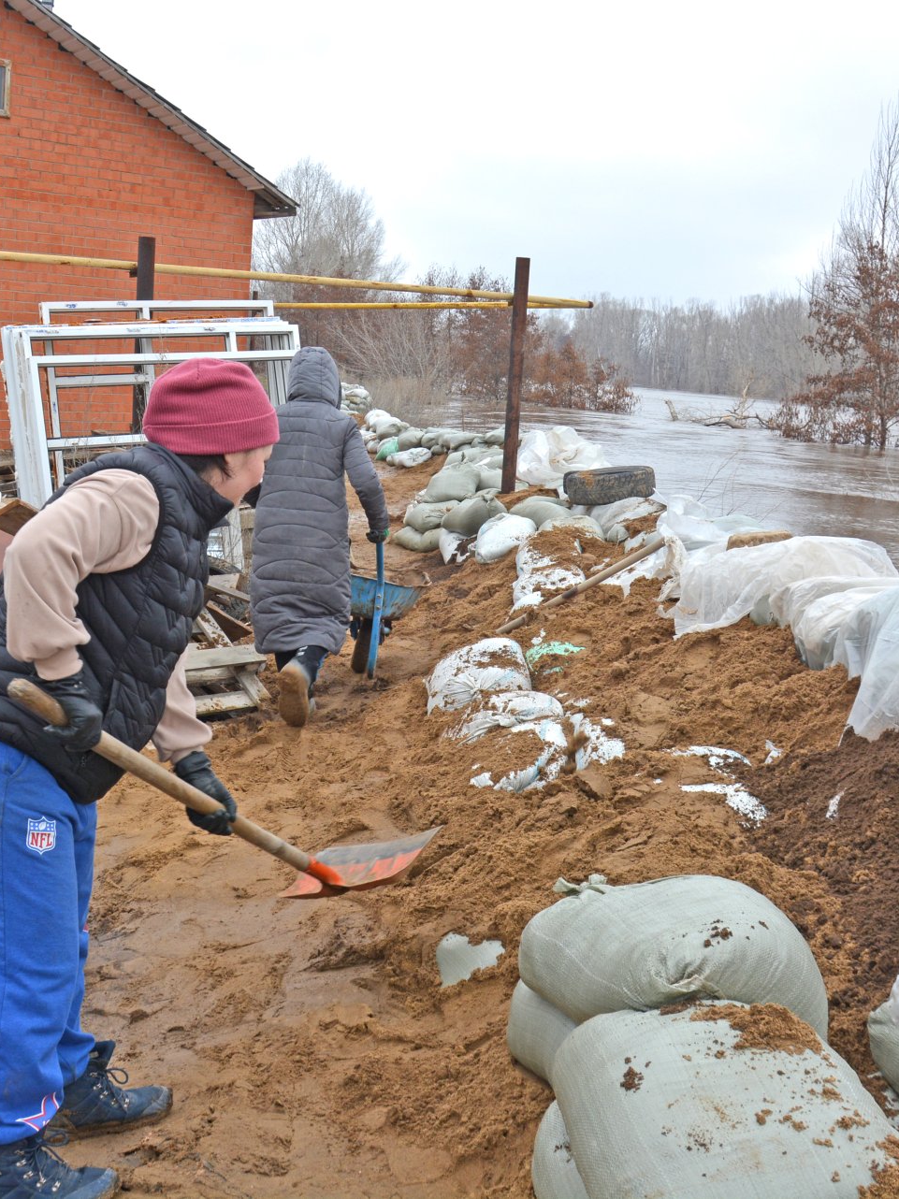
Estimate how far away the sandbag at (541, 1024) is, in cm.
244.7
